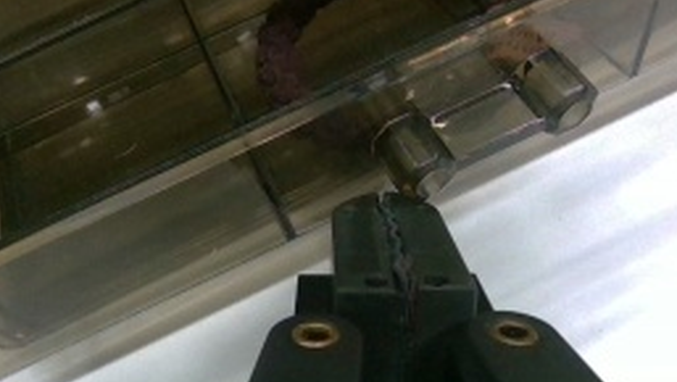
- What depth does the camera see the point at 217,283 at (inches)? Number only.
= 5.7
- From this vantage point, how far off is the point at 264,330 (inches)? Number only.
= 5.2
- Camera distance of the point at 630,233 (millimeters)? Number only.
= 131
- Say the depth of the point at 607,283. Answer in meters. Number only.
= 0.125
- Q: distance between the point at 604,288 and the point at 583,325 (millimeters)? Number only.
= 10
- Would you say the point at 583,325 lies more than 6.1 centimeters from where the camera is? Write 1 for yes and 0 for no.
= 1
